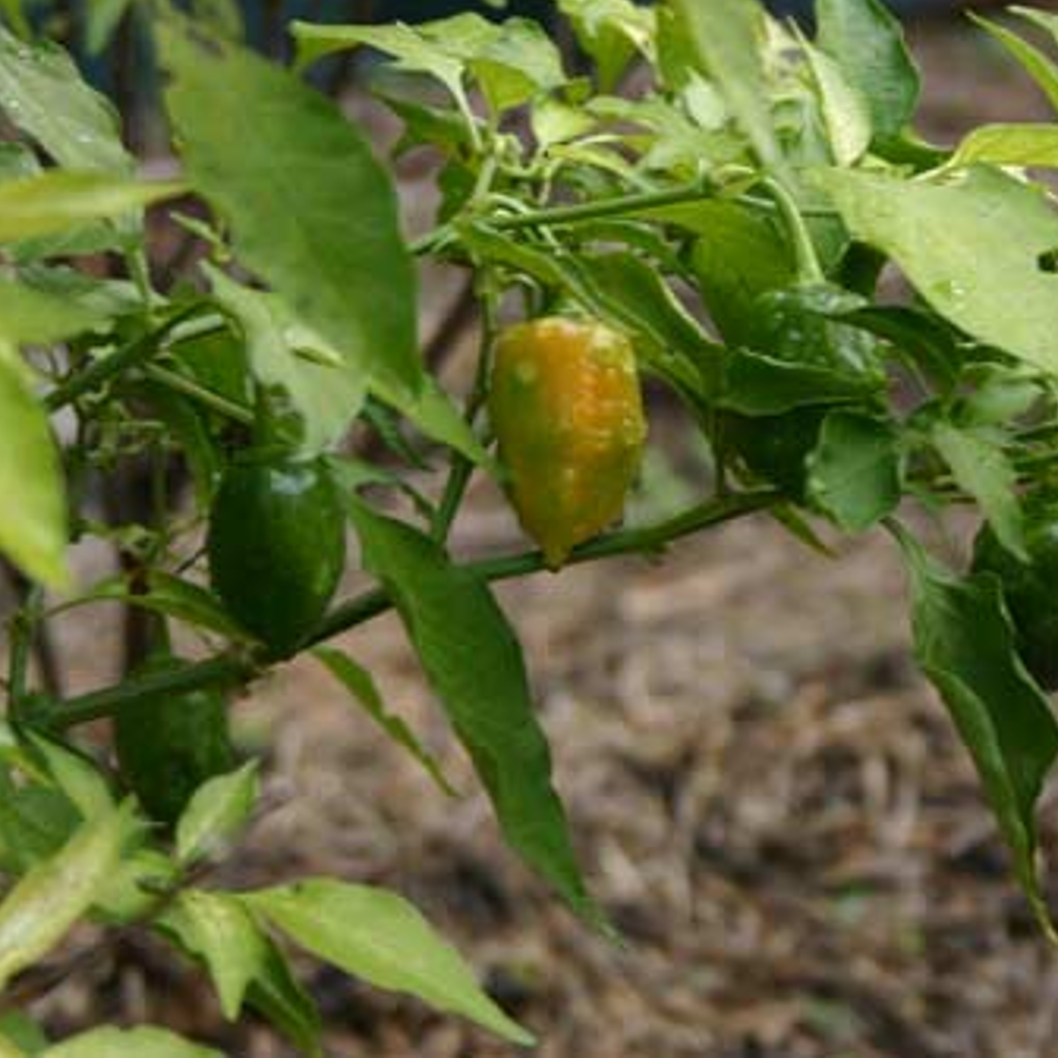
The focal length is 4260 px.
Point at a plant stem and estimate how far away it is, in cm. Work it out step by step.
Location: (376, 606)
Edge pixels: (29, 719), (773, 492)
Span in pixels = sqrt((773 - 29)^2 + (719 - 492)^2) = 778 px
Physical span: about 14.7 cm
Depth = focal length * physical span / span in pixels = 4260 * 14.7 / 778 = 80.5 cm
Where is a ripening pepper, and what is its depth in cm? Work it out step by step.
Location: (565, 426)
Edge pixels: (562, 319), (568, 555)
Span in pixels = sqrt((568 - 562)^2 + (555 - 319)^2) = 236 px
Physical span: about 4.2 cm
Depth = focal length * physical span / span in pixels = 4260 * 4.2 / 236 = 75.8 cm
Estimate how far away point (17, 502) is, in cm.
59.3
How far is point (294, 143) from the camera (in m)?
0.65
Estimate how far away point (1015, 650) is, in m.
0.77
